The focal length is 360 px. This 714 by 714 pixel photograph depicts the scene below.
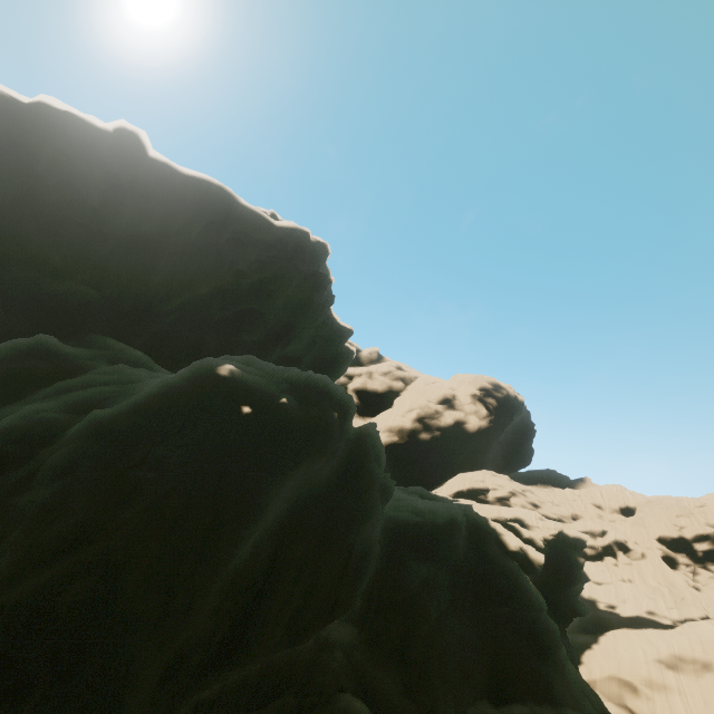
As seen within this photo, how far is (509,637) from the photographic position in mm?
21141

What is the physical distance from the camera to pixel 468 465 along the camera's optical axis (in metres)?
79.1

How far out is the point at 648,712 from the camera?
32.2 metres

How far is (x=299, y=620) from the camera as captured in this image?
13.5 meters

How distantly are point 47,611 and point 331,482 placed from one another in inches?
427

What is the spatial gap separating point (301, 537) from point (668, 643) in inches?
1707

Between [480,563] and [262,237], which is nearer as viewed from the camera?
[480,563]

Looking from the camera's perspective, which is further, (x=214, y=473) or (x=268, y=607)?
(x=268, y=607)

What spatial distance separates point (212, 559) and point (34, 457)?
621 cm

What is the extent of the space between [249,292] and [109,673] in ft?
83.4

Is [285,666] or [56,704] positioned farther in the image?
[285,666]

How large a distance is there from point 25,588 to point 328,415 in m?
9.97

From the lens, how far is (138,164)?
28.9 metres

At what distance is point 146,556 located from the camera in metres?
9.52

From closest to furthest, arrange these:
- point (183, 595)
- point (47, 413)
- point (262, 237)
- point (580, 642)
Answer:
point (183, 595) < point (47, 413) < point (262, 237) < point (580, 642)

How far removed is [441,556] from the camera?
2152cm

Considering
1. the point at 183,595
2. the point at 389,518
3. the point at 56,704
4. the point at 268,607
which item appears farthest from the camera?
the point at 389,518

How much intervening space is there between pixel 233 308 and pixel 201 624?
22470 millimetres

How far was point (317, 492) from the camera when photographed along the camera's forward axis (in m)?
16.8

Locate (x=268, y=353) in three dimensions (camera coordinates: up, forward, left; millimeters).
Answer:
(380, 34781, 8641)

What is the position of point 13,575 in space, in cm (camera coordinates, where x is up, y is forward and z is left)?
(-488, 799, 768)

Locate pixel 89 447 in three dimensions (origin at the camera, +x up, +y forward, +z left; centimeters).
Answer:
(-267, 1048, 784)

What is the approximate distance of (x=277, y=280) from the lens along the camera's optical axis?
32875 millimetres
